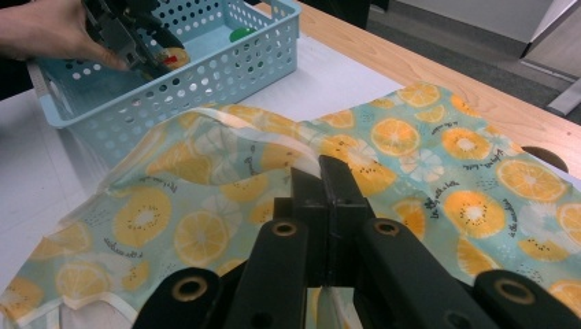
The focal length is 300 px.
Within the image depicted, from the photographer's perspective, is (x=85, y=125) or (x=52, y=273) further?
(x=85, y=125)

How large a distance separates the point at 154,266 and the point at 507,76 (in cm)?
159.3

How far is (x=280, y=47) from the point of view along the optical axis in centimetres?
36.9

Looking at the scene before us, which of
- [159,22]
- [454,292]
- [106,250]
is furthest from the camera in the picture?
[159,22]

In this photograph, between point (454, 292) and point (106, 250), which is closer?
point (454, 292)

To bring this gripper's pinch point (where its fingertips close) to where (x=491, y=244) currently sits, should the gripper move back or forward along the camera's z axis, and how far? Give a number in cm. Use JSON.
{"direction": "forward", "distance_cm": 12.8}

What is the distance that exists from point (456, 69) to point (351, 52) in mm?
1169

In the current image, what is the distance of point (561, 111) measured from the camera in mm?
1115

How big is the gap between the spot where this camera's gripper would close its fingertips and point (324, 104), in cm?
27.3

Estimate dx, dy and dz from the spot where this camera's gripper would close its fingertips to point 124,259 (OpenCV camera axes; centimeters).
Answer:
(-13.9, 6.8, 11.9)

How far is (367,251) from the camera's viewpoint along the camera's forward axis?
0.07 meters

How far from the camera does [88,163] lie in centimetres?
34.7

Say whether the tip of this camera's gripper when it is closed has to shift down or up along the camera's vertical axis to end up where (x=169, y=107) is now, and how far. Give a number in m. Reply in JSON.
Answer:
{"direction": "up", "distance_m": 0.068}

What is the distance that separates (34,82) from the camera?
312 millimetres

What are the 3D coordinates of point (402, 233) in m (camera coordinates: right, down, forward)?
(0.026, 0.016, 0.070)

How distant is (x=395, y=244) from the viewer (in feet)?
0.21

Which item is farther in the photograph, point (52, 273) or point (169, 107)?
point (169, 107)

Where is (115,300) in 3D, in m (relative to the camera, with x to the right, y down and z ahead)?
(-0.137, 0.108, 0.233)

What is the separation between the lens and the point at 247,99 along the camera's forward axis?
1.277 ft

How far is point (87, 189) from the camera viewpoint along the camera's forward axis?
1.061 ft

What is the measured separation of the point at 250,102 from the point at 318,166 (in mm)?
299

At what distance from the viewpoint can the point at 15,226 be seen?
302 mm

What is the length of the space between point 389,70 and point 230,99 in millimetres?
232

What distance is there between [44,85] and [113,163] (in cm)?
10.3

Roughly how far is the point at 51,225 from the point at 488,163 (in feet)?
1.43

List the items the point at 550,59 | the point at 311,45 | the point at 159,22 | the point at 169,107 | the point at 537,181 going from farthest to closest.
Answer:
the point at 550,59
the point at 311,45
the point at 159,22
the point at 169,107
the point at 537,181

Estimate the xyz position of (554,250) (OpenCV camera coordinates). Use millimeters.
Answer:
(206, 67, 230)
